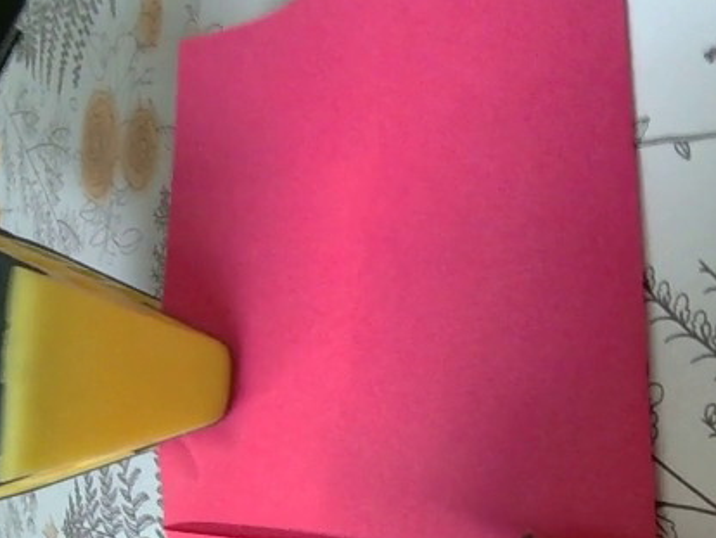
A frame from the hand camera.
Which has the lower depth value, pixel (300, 218) or the flat pink panel at (417, 248)? The flat pink panel at (417, 248).
Looking at this photo, is pixel (222, 224) or pixel (222, 365) farther from where the picture was taken? Pixel (222, 224).
Is pixel (341, 523) more in the foreground than pixel (658, 296)? Nope.
What's the straight distance from pixel (341, 523) over to the flat pink panel at (417, 248)? 55mm.
Which is the more distant of pixel (191, 47) and pixel (469, 488)? Pixel (191, 47).
In the actual world, pixel (469, 488) is how far from pixel (222, 224)? 88mm.
Please estimate how far pixel (658, 296) lies from pixel (191, 47). 139mm.
distance from pixel (300, 218) to pixel (222, 365)? 34mm.
